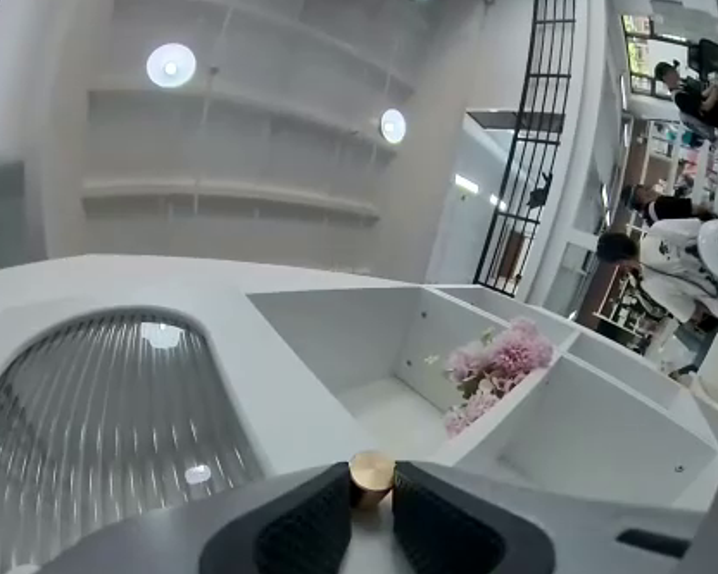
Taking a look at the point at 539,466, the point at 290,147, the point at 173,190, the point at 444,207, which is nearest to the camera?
the point at 539,466

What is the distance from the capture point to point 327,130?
4402 millimetres

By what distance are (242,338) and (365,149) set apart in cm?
546.8

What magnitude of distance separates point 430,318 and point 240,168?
4347mm

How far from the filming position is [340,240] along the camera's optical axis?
544.5 centimetres

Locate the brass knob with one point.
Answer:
(371, 474)

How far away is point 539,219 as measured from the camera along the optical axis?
366.5 centimetres

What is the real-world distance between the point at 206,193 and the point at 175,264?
3016mm

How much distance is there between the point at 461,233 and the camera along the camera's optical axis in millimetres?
5548

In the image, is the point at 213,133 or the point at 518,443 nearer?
the point at 518,443

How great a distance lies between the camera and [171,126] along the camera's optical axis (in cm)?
308.1

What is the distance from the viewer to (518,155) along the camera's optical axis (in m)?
4.157

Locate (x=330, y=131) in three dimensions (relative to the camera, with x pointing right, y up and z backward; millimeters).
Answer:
(-506, 2777, -4450)

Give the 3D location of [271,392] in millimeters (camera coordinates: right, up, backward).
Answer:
(-58, -68, -157)

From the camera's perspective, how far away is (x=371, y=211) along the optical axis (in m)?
5.567

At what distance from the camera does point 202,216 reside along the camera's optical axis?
149.30 inches

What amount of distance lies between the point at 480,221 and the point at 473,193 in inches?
25.06

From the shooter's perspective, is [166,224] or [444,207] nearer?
[166,224]
